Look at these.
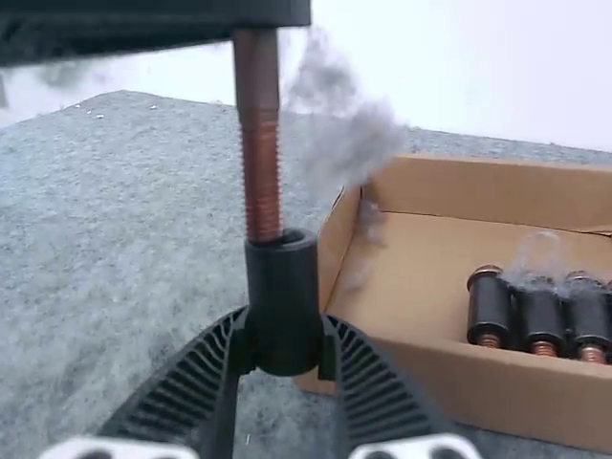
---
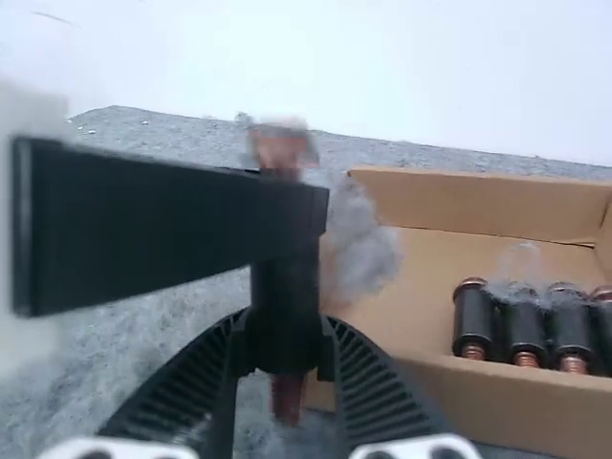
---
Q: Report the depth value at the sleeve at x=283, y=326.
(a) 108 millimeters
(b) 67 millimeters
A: a
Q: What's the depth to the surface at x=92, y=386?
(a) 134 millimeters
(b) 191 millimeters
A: b
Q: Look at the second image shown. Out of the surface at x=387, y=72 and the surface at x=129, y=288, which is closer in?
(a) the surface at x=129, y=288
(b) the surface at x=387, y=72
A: a
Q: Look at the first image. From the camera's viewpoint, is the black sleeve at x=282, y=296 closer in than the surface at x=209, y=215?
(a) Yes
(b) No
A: a
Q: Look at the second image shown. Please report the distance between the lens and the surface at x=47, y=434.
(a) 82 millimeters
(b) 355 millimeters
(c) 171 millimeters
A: c
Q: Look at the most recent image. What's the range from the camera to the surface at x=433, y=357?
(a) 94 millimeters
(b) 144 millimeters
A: b
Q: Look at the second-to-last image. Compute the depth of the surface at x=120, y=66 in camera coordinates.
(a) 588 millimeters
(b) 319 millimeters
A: a
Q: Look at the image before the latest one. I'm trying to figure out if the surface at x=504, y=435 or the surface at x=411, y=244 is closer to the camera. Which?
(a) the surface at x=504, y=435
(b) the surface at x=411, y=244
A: a
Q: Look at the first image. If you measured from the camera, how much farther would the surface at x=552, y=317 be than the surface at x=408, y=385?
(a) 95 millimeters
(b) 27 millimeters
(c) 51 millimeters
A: a
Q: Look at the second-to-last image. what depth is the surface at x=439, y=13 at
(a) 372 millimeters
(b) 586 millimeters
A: a
